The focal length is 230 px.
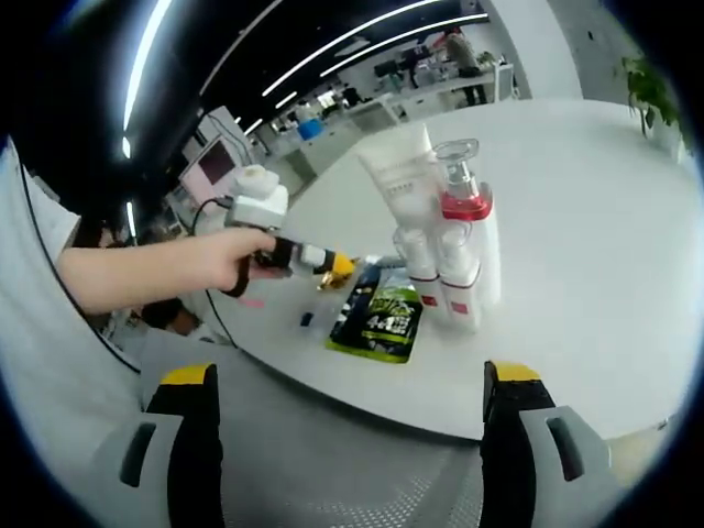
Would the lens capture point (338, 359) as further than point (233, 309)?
No

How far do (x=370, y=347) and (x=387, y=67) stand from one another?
5856mm

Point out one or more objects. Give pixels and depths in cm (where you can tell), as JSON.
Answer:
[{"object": "white tube", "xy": [399, 176], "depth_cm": 16.9}, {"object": "green-black sachet", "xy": [383, 314], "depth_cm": 27.9}, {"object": "red band", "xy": [462, 204]}]

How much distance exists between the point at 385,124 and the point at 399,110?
1.431 ft

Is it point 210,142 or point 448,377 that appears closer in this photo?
point 448,377

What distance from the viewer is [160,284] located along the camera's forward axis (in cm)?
17.2

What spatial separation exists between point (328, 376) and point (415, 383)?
0.346 feet

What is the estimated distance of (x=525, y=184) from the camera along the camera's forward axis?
302 mm

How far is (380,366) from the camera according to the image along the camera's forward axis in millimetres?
233

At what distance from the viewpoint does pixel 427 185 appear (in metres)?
0.16

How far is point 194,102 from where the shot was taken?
15.79 inches

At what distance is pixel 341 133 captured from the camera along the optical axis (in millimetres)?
2406

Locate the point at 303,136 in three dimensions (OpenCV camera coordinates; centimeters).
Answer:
(-63.3, -176.1, 283.2)

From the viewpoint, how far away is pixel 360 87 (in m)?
4.32

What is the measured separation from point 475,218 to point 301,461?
289mm

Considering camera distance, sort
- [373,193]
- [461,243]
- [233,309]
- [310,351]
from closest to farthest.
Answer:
[461,243] → [310,351] → [233,309] → [373,193]

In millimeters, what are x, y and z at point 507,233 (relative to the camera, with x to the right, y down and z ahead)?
(216, -42, 262)

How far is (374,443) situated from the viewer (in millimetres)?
174
